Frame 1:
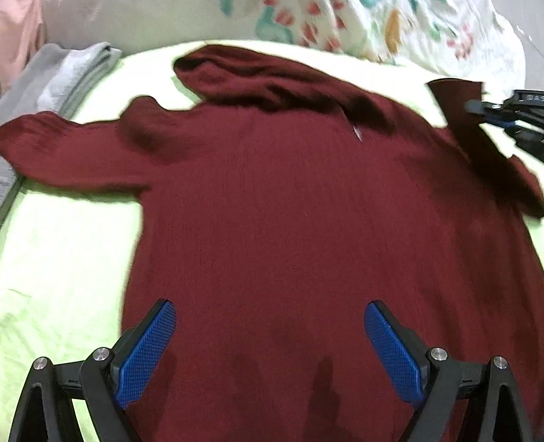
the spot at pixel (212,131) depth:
0.279 meters.
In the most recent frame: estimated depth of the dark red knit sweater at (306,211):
0.218 meters.
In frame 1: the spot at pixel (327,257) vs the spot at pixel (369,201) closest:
The spot at pixel (327,257).
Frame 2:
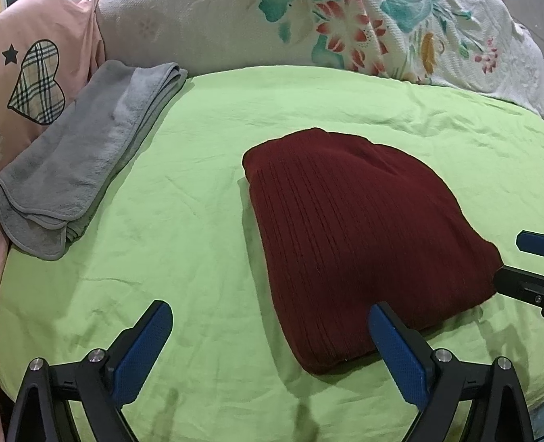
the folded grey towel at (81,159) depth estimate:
0.323 meters.
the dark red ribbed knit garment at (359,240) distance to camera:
0.177 meters.
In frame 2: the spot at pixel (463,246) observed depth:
0.194 meters.
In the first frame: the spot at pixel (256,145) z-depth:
0.268 meters.
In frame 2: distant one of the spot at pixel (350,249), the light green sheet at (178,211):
The light green sheet at (178,211).
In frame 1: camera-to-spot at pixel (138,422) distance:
0.104 meters.
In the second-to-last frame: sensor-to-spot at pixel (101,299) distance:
0.162 meters.
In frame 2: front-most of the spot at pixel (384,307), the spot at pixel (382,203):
The spot at pixel (384,307).
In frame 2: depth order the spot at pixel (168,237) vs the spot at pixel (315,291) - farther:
The spot at pixel (168,237).
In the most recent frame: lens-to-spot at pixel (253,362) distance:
0.188 meters.
